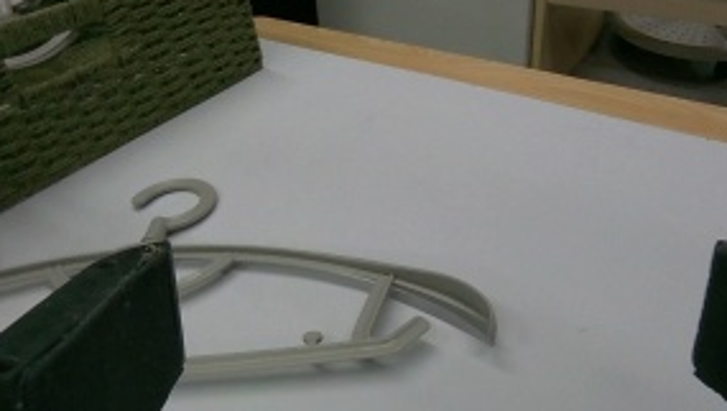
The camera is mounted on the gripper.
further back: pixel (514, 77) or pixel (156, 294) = pixel (514, 77)
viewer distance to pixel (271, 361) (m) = 0.286
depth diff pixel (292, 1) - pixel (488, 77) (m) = 1.067
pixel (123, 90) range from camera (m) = 0.478
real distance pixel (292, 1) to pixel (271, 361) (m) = 1.477
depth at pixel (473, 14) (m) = 1.582
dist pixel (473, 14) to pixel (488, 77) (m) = 1.146
